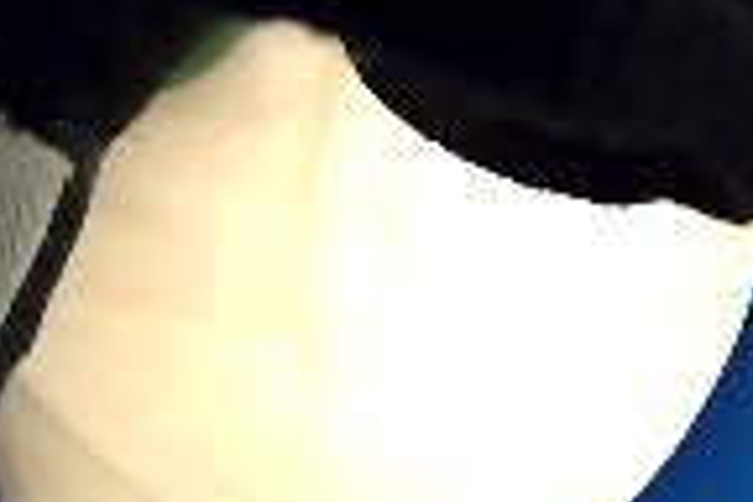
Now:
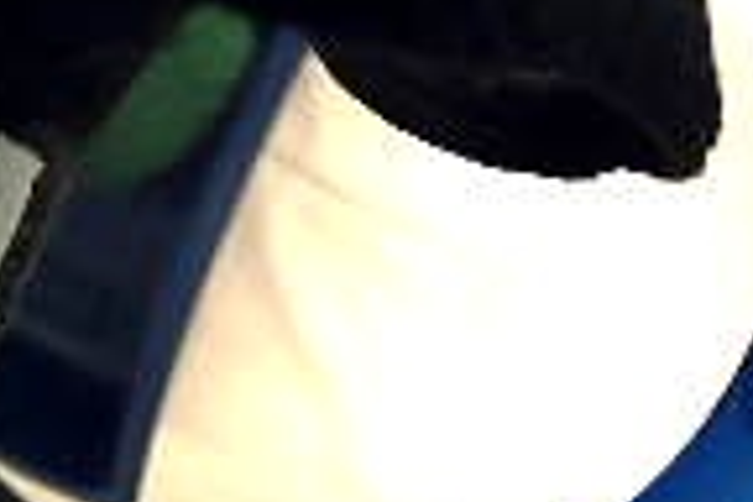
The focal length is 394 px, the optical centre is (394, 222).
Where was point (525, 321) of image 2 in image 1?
[385, 340]
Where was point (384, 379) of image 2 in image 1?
[207, 462]
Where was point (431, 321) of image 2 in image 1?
[231, 382]
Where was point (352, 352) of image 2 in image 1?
[152, 441]
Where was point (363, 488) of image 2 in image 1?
out of view
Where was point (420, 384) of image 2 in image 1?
[259, 458]
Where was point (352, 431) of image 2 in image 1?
out of view
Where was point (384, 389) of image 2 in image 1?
[215, 473]
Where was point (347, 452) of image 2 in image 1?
out of view
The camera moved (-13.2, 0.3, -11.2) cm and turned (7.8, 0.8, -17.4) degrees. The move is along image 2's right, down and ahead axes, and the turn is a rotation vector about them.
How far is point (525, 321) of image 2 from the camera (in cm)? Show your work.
Same point in image 1: (385, 340)
Lens distortion: small
With the camera's turn undone = (385, 340) rotated by (-7.8, -0.8, 17.4) degrees = (334, 391)
Parallax in x = 334 - 525 = -191 px
Pixels from centre = 334 - 394 = -60 px
Depth = (focal length · move right - pixels from centre · move ahead) / parallax = (394 · (-13.2) - (-60) · (-11.2)) / (-191) = (-5200.8 - 672) / (-191) = -5872.8 / (-191) = 30.7 cm
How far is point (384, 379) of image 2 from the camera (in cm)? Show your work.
Same point in image 1: (207, 462)
Lens distortion: too large to triangulate
Depth ≈ 27.1 cm
